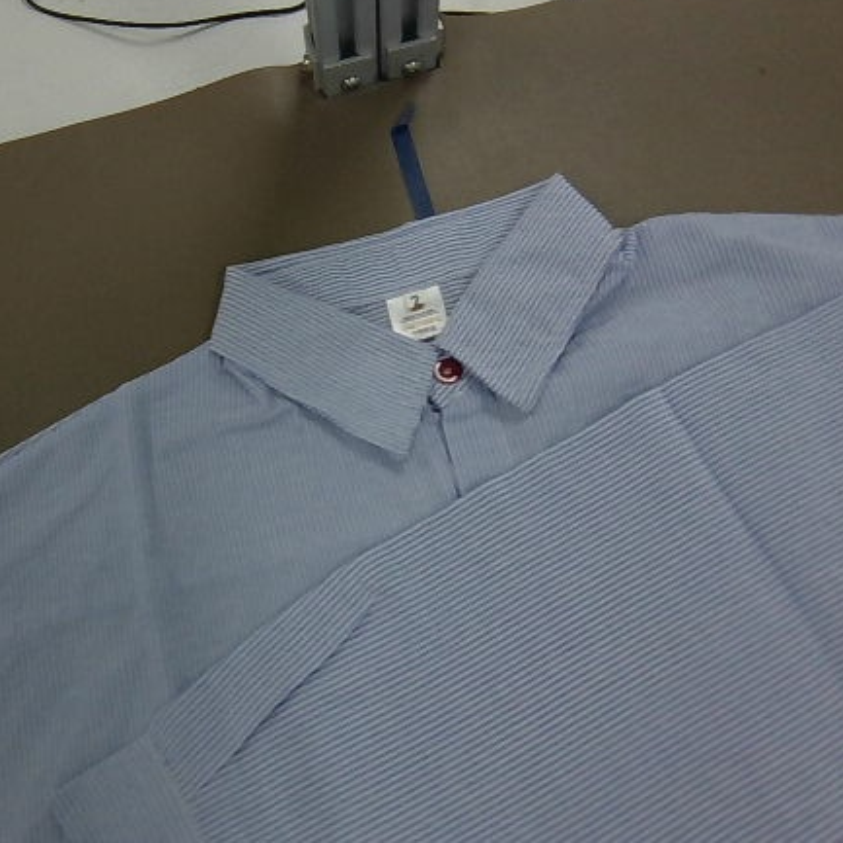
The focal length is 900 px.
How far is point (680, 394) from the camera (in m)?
0.390
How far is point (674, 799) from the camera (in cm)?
32.2
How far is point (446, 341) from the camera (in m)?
0.406
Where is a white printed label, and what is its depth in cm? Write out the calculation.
Pixel: (415, 316)
Opposite edges: (392, 323), (445, 308)
Size in pixels = √((445 − 392)² + (323 − 308)²) = 55 px
Actual size ≈ 2.5 cm
Distance = focal length × actual size / size in pixels = 900 × 2.5 / 55 = 40.9 cm
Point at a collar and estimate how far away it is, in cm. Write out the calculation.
Pixel: (536, 248)
Opposite edges: (259, 377), (599, 282)
Size in pixels = √((599 − 259)² + (377 − 282)²) = 353 px
Actual size ≈ 16.1 cm
Distance = focal length × actual size / size in pixels = 900 × 16.1 / 353 = 41.0 cm
